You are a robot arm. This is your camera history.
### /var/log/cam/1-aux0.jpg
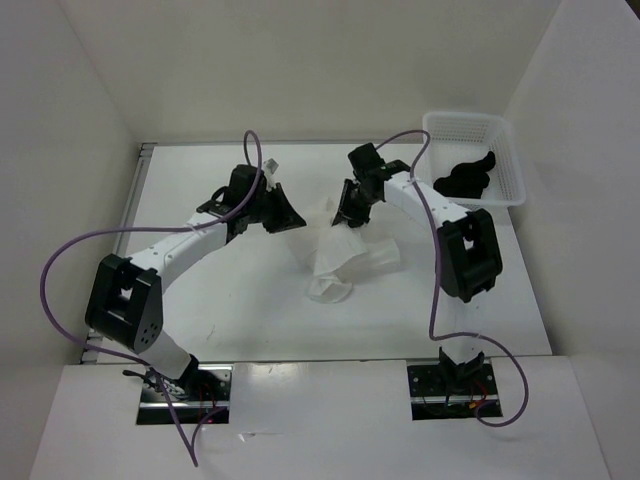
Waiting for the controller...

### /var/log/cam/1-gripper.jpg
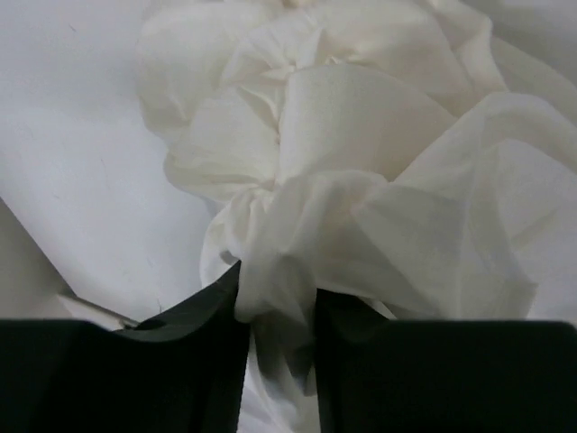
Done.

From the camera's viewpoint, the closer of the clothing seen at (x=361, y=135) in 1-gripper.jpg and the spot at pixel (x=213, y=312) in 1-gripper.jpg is the spot at pixel (x=213, y=312) in 1-gripper.jpg.
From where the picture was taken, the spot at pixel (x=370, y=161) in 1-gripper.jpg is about 13.1 cm away.
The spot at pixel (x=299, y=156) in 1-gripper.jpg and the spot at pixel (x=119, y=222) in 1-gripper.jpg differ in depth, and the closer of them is the spot at pixel (x=299, y=156) in 1-gripper.jpg.
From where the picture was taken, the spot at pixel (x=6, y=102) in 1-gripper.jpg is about 36.1 cm away.
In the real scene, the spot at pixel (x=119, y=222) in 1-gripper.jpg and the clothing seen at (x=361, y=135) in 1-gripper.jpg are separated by 35.4 cm, point to point.
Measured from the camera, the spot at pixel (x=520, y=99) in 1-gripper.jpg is 12.9 cm away.
